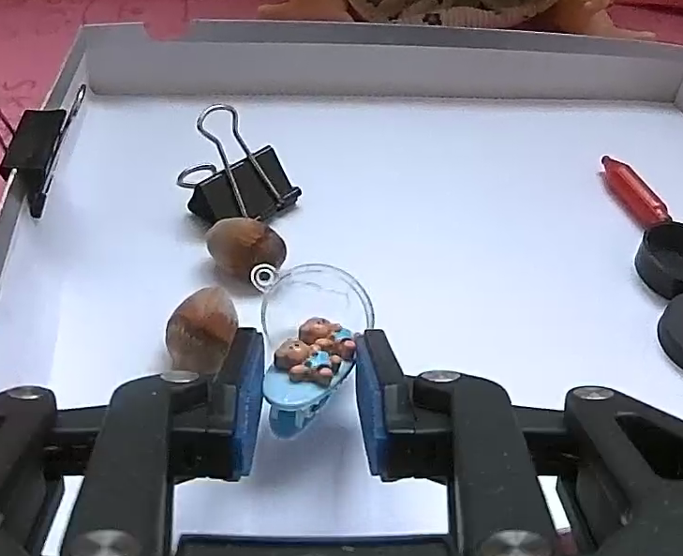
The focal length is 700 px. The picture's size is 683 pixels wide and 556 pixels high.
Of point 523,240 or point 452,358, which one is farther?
point 523,240

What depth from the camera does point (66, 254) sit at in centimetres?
20.9

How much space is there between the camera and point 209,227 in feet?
0.75

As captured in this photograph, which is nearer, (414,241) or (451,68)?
(414,241)

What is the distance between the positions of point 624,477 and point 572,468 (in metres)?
0.02

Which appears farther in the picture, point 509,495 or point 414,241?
point 414,241

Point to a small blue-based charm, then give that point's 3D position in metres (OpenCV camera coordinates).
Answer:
[308, 369], at (-0.007, 0.021, 0.160)

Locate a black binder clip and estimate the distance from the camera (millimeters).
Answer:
[238, 187], 225 millimeters

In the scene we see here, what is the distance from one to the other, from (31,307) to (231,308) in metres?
0.06

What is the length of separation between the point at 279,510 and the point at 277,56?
0.20m

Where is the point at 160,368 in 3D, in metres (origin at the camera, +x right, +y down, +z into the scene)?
(-0.049, 0.025, 0.186)

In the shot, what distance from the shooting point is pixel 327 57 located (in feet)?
0.95

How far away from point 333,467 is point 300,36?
18.7 cm

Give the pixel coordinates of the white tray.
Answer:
(505, 187)

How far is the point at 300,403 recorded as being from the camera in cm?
15.6

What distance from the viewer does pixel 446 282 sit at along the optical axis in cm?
22.4

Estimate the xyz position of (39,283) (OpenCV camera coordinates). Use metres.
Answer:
(-0.089, 0.004, 0.194)

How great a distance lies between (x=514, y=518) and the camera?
70mm

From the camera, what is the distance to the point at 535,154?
282 mm

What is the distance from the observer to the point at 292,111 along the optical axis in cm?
28.6
